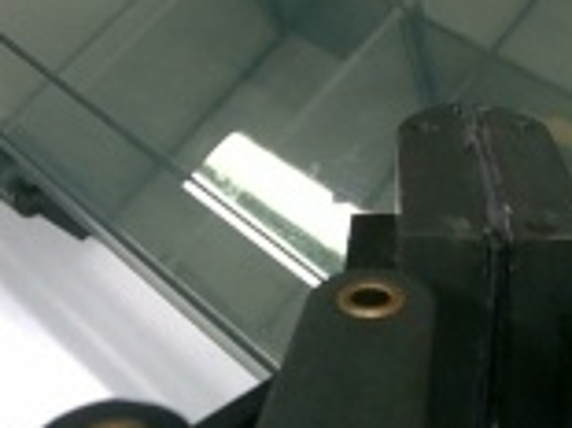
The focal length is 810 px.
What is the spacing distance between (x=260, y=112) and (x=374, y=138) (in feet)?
0.14

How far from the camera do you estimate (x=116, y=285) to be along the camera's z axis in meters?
0.19

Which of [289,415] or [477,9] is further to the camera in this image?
[477,9]

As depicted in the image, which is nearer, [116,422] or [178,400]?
[116,422]

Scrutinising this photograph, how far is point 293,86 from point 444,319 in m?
0.12

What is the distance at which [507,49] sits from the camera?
18.3cm

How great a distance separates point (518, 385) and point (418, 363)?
2.2 centimetres

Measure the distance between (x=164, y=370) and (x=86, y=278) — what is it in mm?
31

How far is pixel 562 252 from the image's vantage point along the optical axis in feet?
0.25

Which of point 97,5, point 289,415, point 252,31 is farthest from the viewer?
point 97,5

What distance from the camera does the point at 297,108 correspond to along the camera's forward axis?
19.3 cm

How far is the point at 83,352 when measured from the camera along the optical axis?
18.3cm

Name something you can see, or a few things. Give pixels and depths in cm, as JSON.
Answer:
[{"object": "latch", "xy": [12, 171], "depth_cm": 16.8}]

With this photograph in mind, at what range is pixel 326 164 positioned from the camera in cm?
15.4

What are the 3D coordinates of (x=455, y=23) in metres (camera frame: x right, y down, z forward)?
(0.036, -0.040, 0.162)

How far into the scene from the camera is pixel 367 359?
64mm

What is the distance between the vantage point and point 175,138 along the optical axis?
195 mm

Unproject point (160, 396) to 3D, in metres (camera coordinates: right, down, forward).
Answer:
(-0.025, 0.037, 0.174)
